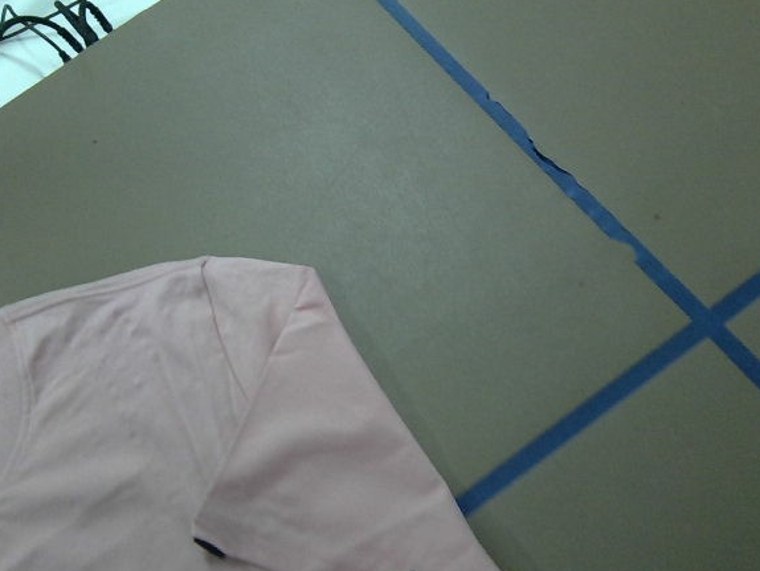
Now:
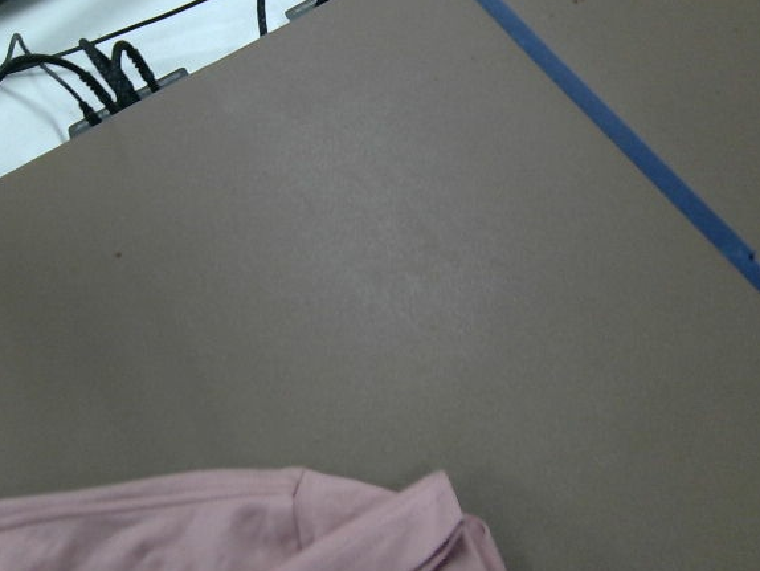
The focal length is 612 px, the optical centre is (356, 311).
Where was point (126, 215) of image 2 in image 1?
[94, 117]
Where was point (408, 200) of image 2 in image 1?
[283, 87]
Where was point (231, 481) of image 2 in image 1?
[170, 269]
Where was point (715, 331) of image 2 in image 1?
[473, 147]
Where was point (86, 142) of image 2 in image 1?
[63, 72]
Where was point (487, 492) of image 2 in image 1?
[327, 256]
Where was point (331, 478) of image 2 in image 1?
[231, 259]
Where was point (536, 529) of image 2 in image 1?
[356, 273]
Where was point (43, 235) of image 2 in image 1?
[38, 137]
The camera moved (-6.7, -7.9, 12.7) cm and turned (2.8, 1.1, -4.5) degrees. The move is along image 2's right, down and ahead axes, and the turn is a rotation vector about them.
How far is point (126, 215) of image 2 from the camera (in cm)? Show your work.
In image 1: (94, 117)
Lens distortion: small
With the camera's turn undone = (94, 117) rotated by (-2.8, -1.1, 4.5) degrees = (99, 128)
Shift in y = 128 - 215 = -87 px
Pixels from centre = 128 - 311 = -183 px
Depth = (focal length * move down - pixels from centre * move ahead) / shift = (612 * (-7.9) - (-183) * 12.7) / (-87) = (-4834.8 - (-2324.1)) / (-87) = -2510.7 / (-87) = 28.9 cm
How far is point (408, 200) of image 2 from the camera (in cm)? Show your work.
In image 1: (283, 87)
Lens distortion: small
With the camera's turn undone = (283, 87) rotated by (-2.8, -1.1, 4.5) degrees = (289, 114)
Shift in x = 289 - 408 = -119 px
Pixels from centre = 289 - 356 = -67 px
Depth = (focal length * move right - pixels from centre * move ahead) / shift = (612 * (-6.7) - (-67) * 12.7) / (-119) = (-4100.4 - (-850.9)) / (-119) = -3249.5 / (-119) = 27.3 cm
